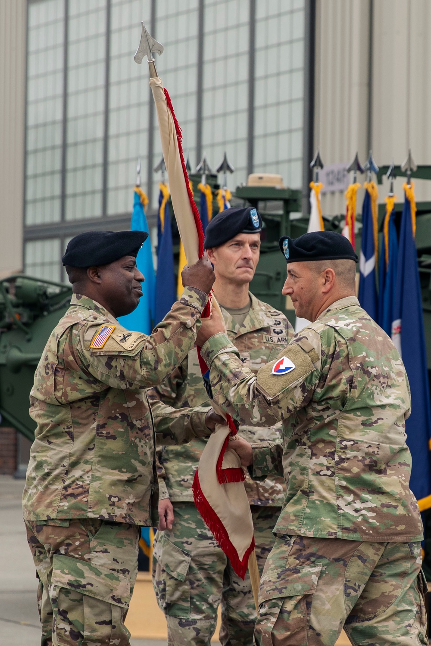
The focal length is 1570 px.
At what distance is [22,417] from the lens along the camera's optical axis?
13253 millimetres

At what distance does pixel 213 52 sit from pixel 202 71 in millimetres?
451

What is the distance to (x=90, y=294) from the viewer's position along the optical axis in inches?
214

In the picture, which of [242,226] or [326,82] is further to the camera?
[326,82]

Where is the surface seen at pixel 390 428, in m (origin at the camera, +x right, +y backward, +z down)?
(0.53, -4.79, 0.32)

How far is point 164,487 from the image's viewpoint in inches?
257

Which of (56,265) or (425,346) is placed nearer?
(425,346)

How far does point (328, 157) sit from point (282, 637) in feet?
58.8

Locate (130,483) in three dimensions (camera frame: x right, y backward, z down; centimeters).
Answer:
(-28, -523, 54)

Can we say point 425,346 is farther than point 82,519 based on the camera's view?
Yes

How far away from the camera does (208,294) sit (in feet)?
17.6

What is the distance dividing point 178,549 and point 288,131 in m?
17.9

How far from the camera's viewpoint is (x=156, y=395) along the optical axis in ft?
21.3

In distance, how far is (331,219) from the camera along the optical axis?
13821 mm

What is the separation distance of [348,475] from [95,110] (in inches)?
969

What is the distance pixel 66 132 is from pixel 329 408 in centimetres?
2556

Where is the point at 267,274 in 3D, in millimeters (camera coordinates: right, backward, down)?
(401, -12215, -378)

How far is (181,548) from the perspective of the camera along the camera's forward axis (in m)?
6.38

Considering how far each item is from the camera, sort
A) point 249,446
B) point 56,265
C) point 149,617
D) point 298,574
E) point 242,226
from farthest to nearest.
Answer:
point 56,265 > point 149,617 > point 242,226 > point 249,446 > point 298,574

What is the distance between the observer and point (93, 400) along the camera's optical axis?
517 centimetres

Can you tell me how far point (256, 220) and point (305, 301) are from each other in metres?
1.60

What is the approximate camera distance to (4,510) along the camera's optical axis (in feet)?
72.1

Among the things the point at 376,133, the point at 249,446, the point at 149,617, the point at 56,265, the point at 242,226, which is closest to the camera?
the point at 249,446
